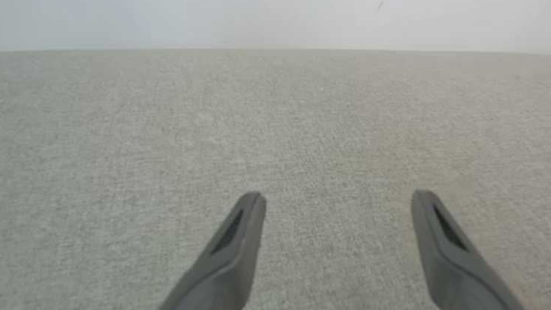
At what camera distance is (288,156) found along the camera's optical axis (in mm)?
187

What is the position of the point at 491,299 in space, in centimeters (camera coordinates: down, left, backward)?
(2.7, -4.0, -6.4)

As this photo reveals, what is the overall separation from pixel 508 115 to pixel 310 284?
7.28 inches

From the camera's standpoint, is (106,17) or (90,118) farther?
(106,17)

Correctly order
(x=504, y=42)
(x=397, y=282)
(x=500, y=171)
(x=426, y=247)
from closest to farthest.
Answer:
(x=426, y=247) < (x=397, y=282) < (x=500, y=171) < (x=504, y=42)

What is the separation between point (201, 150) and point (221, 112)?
0.126ft

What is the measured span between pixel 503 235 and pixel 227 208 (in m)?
0.121

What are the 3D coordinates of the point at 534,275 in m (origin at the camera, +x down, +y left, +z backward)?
(0.049, -0.104, -0.136)

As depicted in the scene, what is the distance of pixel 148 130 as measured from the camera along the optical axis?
0.671 feet

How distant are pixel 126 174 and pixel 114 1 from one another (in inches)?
13.52

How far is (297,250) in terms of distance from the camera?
0.144m

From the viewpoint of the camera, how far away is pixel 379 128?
209 mm

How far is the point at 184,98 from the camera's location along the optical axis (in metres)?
0.233

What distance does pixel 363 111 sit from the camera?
0.224m

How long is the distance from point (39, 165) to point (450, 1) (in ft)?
1.773

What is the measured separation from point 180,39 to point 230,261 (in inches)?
17.69

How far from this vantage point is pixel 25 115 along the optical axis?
0.714 feet

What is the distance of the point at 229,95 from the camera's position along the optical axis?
9.35 inches

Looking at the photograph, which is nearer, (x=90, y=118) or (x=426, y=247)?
(x=426, y=247)

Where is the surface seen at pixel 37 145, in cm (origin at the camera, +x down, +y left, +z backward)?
(-0.5, 11.6, -19.4)

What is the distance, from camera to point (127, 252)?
0.472 ft

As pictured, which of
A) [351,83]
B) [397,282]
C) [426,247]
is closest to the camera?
[426,247]

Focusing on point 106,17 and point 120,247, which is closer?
point 120,247
